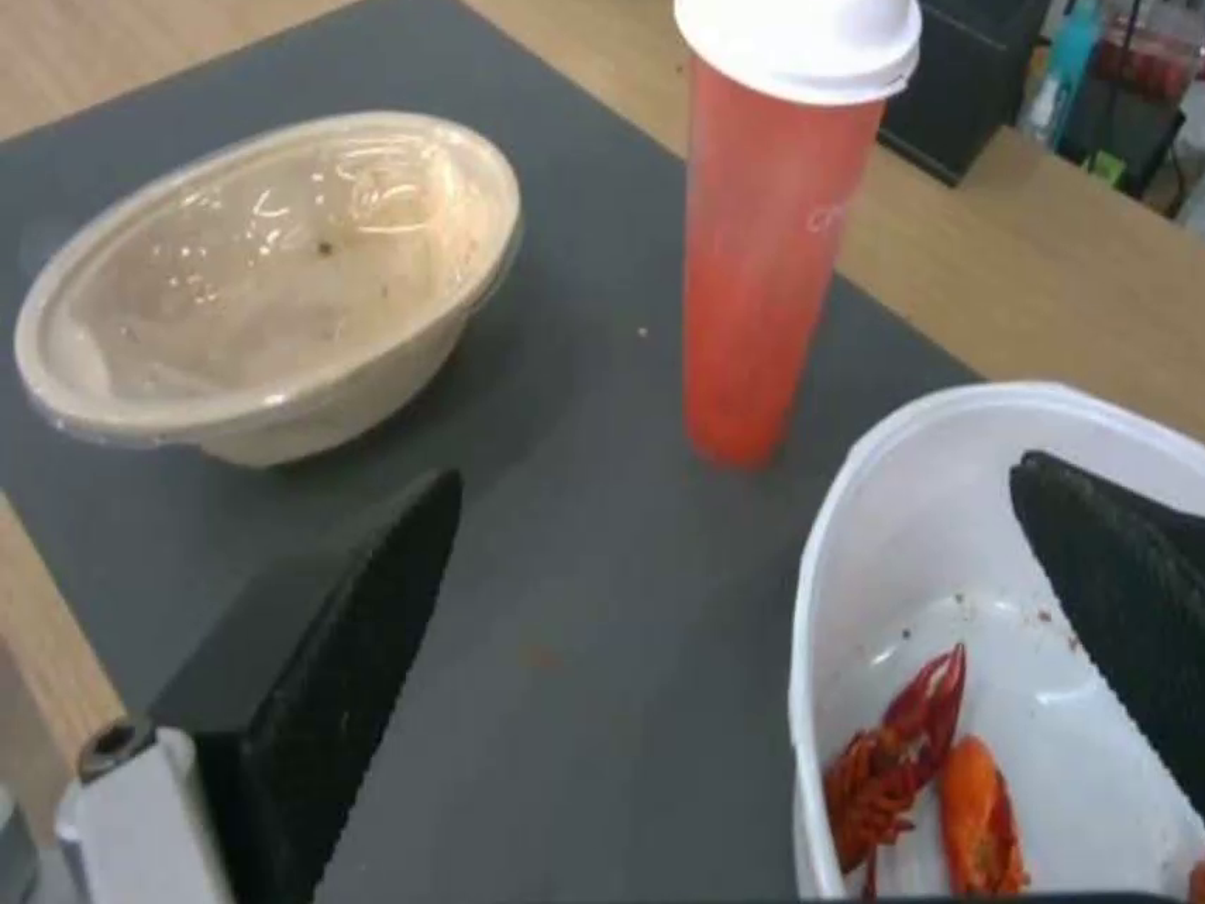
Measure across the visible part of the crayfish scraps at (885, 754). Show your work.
Actual size ≈ 3.5 cm
Opposite edges: (853, 737), (933, 780)
Size in pixels = √((933 - 853)² + (780 - 737)²) = 91 px
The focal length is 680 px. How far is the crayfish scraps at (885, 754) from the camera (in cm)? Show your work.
Distance = focal length · actual size / size in pixels = 680 · 3.5 / 91 = 26.2 cm
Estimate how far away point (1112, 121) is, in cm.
93.8
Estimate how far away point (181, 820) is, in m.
0.064
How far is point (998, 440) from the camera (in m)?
0.292
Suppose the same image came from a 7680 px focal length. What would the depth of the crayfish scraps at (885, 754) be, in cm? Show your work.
Distance = focal length · actual size / size in pixels = 7680 · 3.5 / 91 = 295.4 cm
